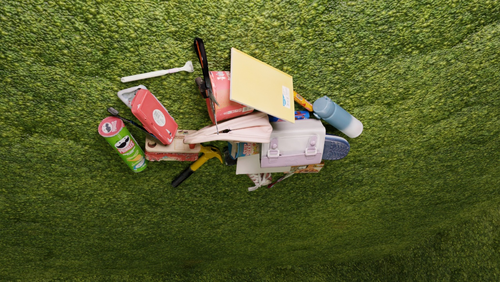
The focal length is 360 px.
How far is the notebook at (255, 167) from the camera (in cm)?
128.9
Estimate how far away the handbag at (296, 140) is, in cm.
112.1
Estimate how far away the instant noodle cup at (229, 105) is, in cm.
92.8
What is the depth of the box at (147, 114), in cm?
100.7
